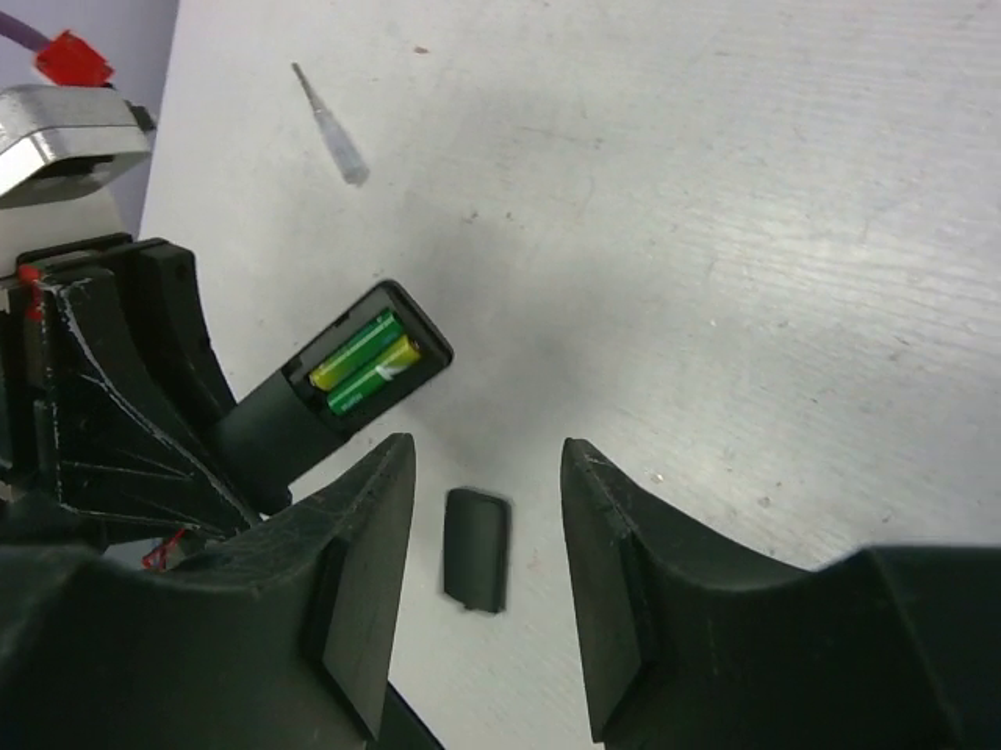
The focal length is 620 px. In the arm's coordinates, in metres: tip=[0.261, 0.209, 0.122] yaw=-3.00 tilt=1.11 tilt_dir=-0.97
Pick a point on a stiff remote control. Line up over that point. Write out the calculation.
Stiff remote control: at (337, 383)
Going straight down, the gripper lands at: (694, 438)
Error right in the picture ≈ -0.085 m
Error up in the picture ≈ 0.019 m
Picture right, in the arm's axes = (cos(yaw), sin(yaw)) = (cos(-3.00), sin(-3.00)) = (-0.990, -0.141)
Picture up, in the arm's axes = (-sin(yaw), cos(yaw)) = (0.141, -0.990)
Move = error right * picture right + error up * picture up = -0.085 * (-0.990, -0.141) + 0.019 * (0.141, -0.990) = (0.087, -0.007) m
Goal = tip + move = (0.261, 0.209) + (0.087, -0.007) = (0.348, 0.202) m
Length of the move = sqrt(0.087^2 + (-0.007)^2) = 0.087 m
Lined up to begin with (within 0.02 m)? 0.087 >= 0.02, so no
